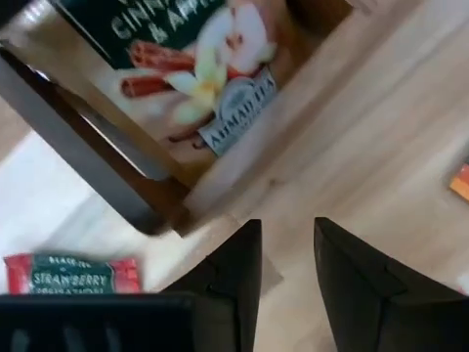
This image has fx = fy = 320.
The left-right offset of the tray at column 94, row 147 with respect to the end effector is 5 cm to the left.
